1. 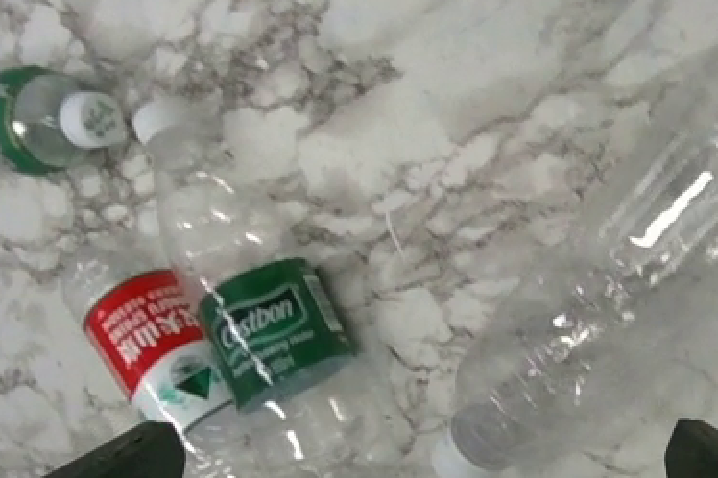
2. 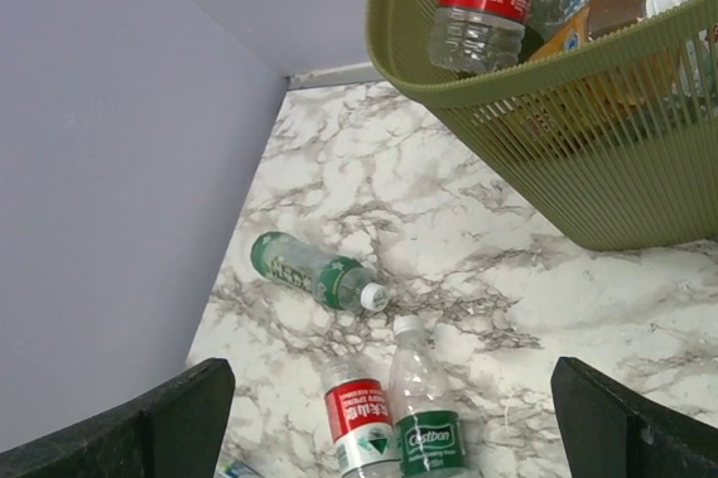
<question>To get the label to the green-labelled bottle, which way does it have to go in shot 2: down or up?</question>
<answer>up</answer>
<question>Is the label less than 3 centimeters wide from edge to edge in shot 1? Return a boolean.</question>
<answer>false</answer>
